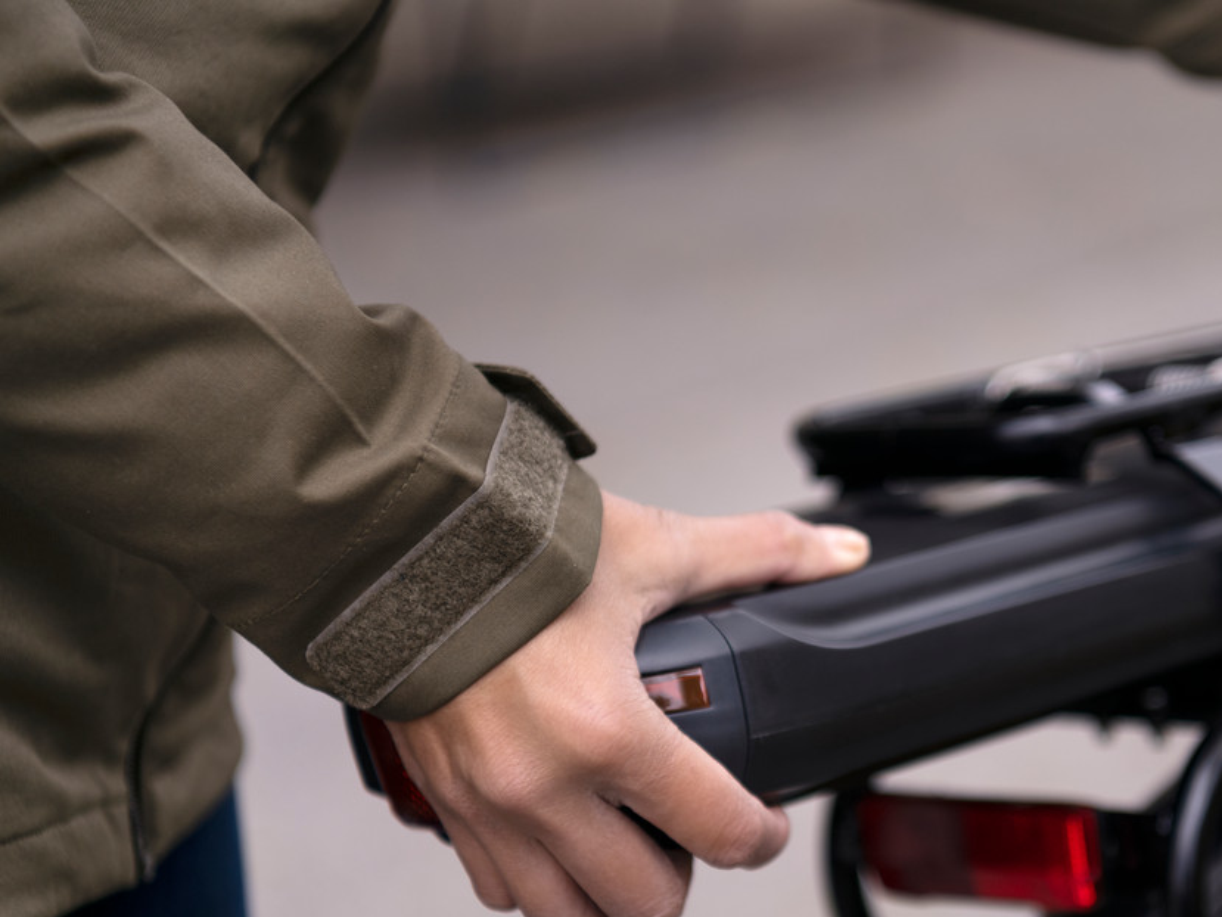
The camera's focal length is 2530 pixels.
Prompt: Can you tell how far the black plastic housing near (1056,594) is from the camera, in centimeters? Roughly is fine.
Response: 84 cm

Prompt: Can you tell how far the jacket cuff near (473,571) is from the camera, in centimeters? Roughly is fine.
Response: 74 cm

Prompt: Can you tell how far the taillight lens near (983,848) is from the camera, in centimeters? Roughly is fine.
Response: 91 cm

